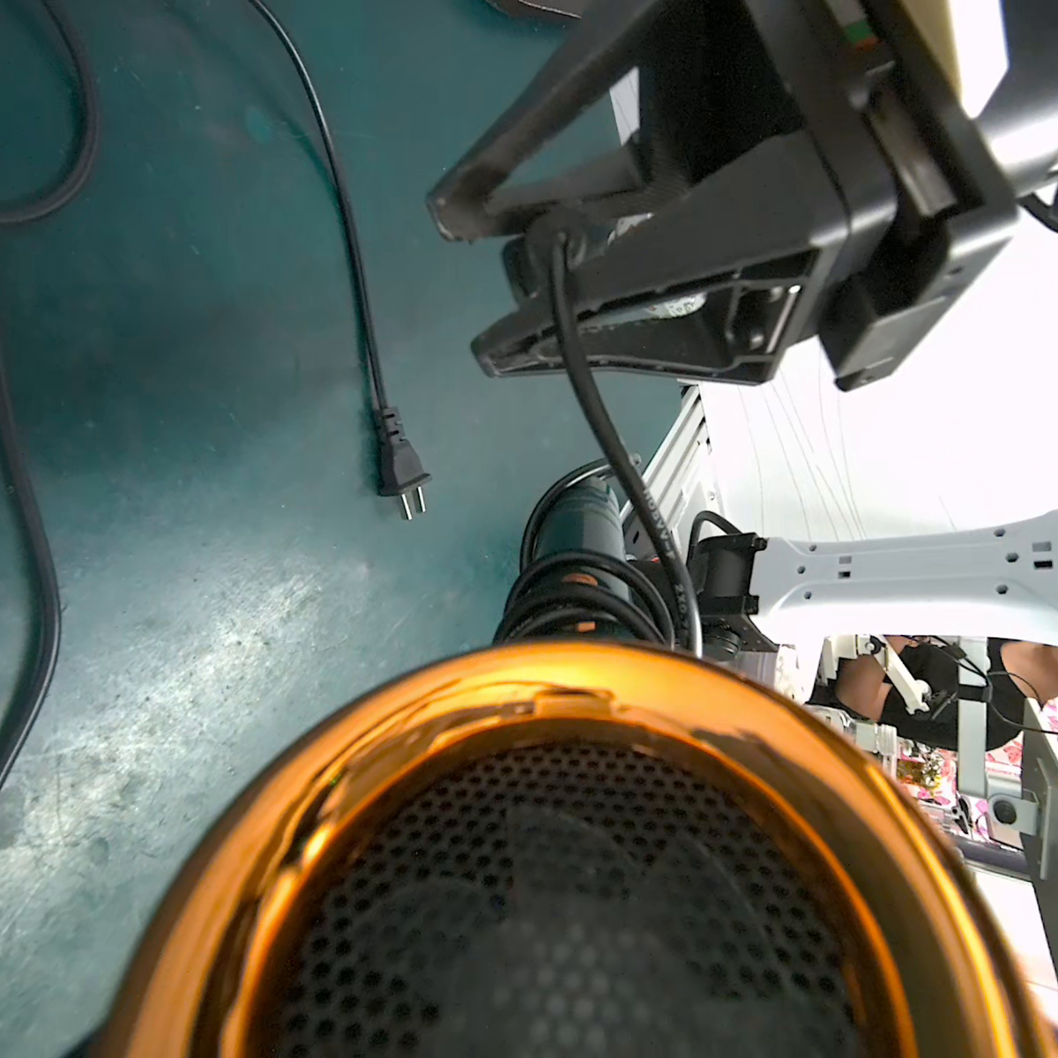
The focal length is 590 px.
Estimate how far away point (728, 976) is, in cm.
6.2
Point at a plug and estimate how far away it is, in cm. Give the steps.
Position in the image: (406, 475)
Edge pixels: (401, 424), (406, 519)
Apparent size = sqrt((406 - 401)**2 + (519 - 424)**2) = 95 px
Physical size ~ 5.0 cm
Distance = focal length * physical size / apparent size = 590 * 5.0 / 95 = 31.1 cm
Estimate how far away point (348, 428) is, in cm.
30.5
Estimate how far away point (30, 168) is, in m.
0.20
